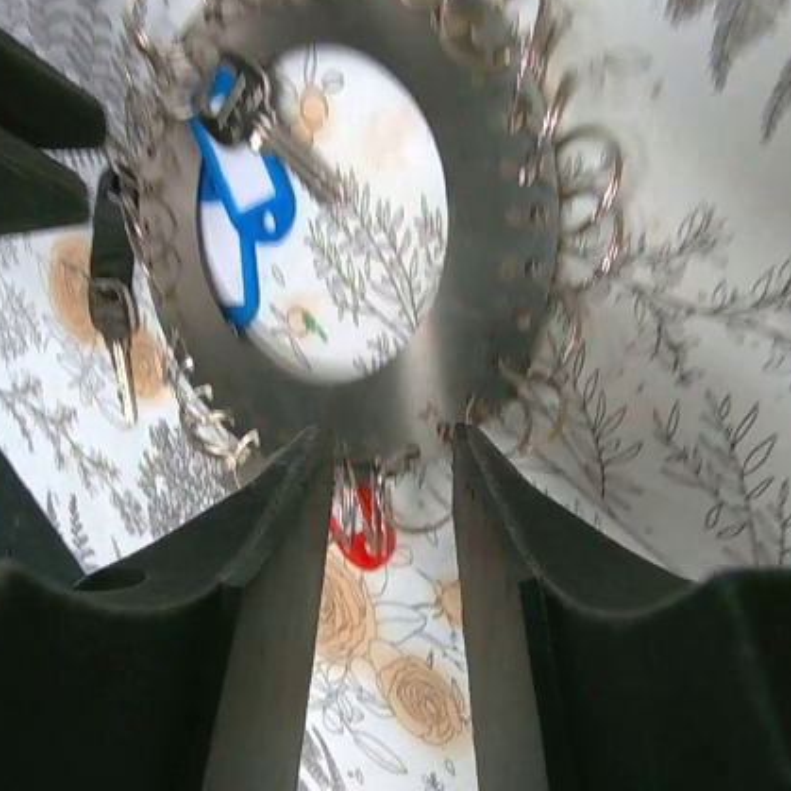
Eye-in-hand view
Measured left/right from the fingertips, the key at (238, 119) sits four centimetres left.
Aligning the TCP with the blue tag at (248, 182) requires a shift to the left.
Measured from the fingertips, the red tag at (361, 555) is eight centimetres away.
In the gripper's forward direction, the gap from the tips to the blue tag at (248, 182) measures nine centimetres.
